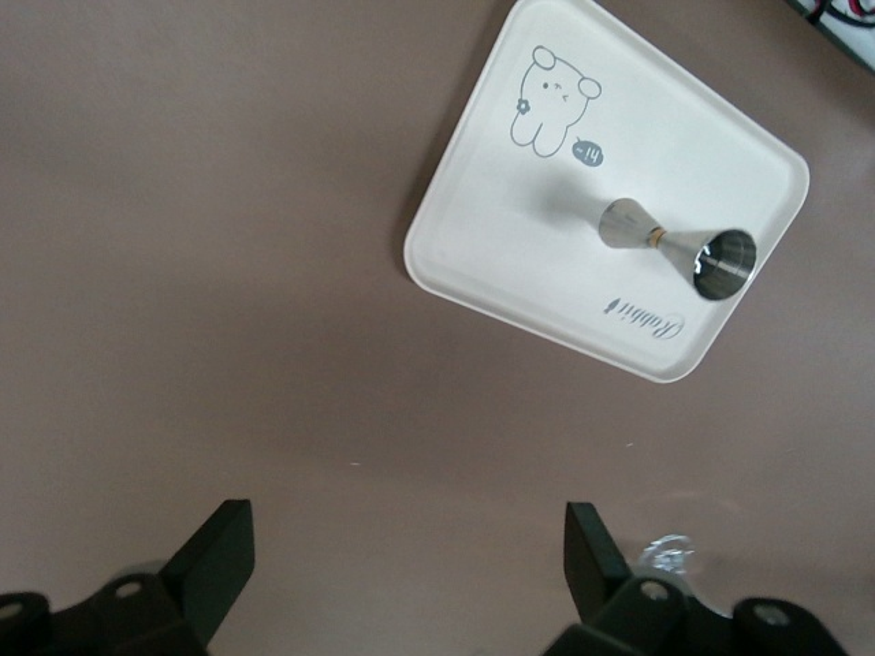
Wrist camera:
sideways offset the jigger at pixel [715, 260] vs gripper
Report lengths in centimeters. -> 18.1 centimeters to the right
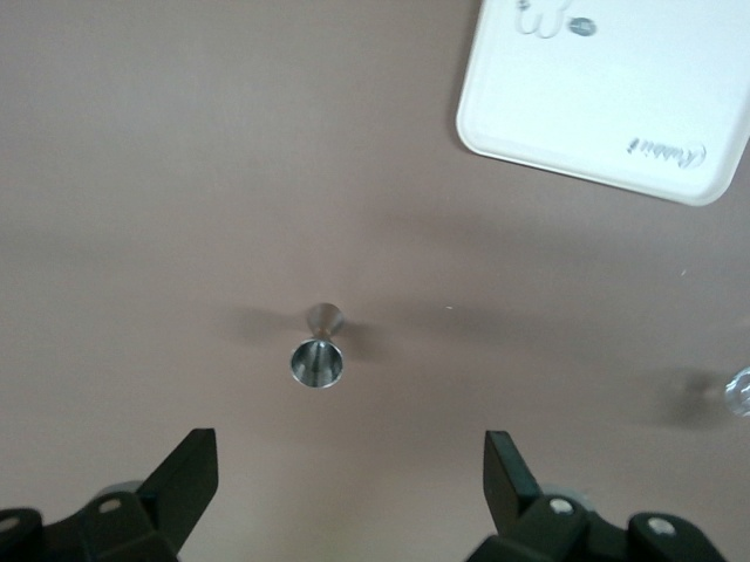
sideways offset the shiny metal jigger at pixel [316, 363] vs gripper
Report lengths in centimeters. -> 4.6 centimeters to the left
